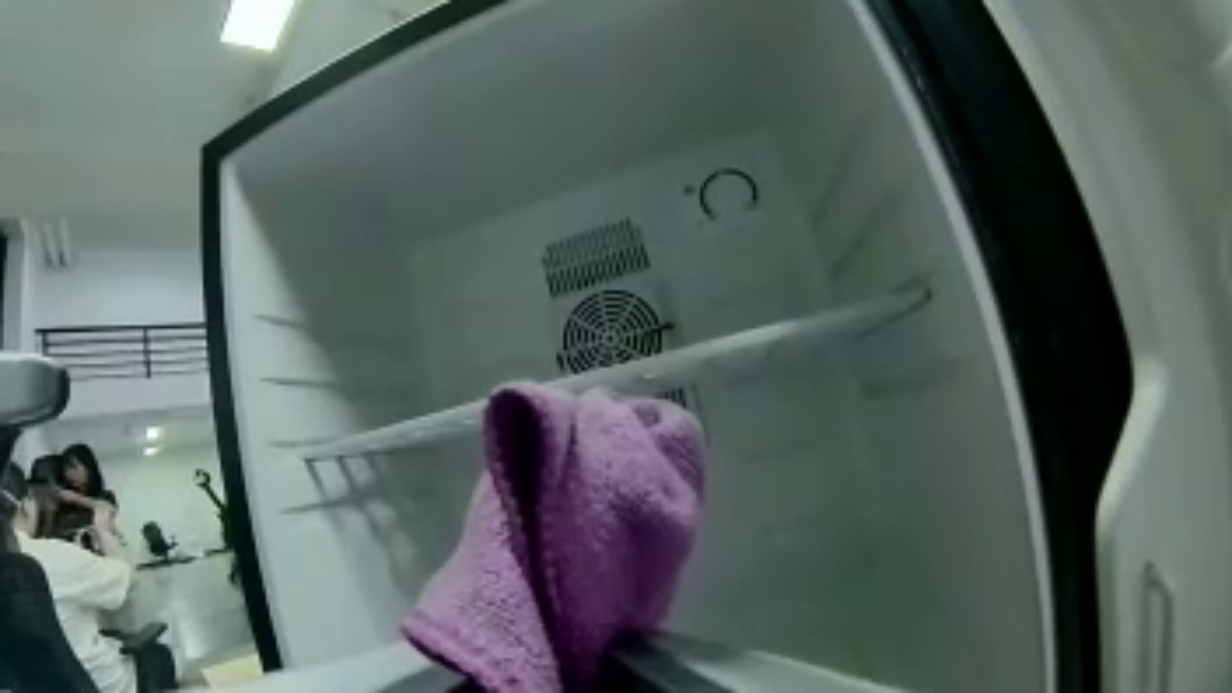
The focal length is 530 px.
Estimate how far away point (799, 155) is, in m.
0.353
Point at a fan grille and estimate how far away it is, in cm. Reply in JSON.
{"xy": [607, 334], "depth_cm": 43.1}
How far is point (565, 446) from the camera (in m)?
0.095
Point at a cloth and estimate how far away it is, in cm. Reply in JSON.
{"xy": [572, 572], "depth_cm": 9.1}
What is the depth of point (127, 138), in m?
2.128
